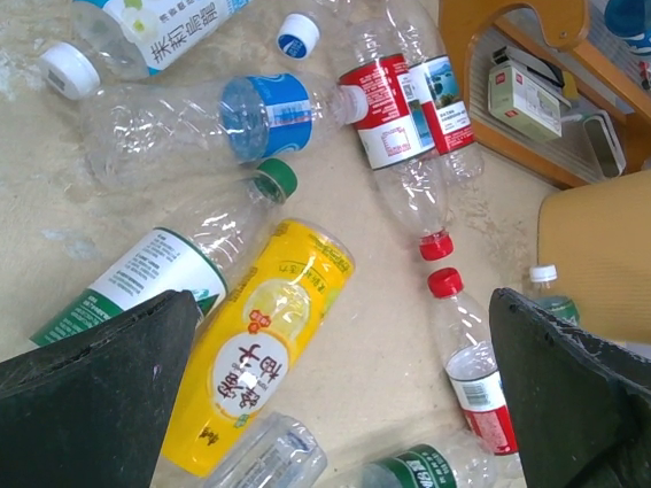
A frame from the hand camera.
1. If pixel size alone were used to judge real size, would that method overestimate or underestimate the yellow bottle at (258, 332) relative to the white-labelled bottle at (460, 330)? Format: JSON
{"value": "overestimate"}
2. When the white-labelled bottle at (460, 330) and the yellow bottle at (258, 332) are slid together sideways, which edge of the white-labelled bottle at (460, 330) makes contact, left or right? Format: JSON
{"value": "left"}
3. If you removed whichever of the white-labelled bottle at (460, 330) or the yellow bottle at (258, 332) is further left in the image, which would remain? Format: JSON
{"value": "the white-labelled bottle"}
